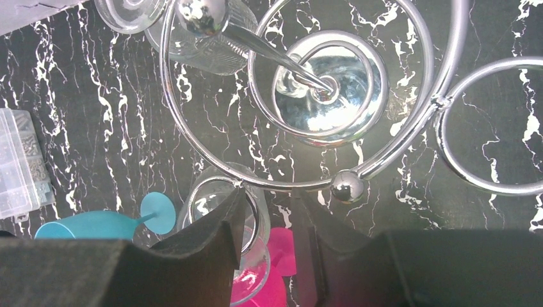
Which of the two, point (337, 100) or point (109, 16), is further from the camera? Tell me briefly.
That's point (337, 100).
Which of the two, point (390, 135) or point (198, 126), is further from the camera? Tell me briefly.
That's point (198, 126).
Which of the two, point (303, 82) or point (136, 196), is further from the camera? Tell me briefly.
That's point (136, 196).
Using depth, how far is point (109, 16) from point (337, 100)? Round it. Tell me briefly.
It's about 25 cm.
I want to know how far point (373, 86) is from the camera. Round it. Tell me briefly.
33 cm.
How distant is point (136, 196) from point (373, 86)? Round it. Tell me briefly.
Close to 42 cm.
how far apart point (198, 126) and point (390, 135)
Round it. Tell me briefly.
Just about 28 cm.
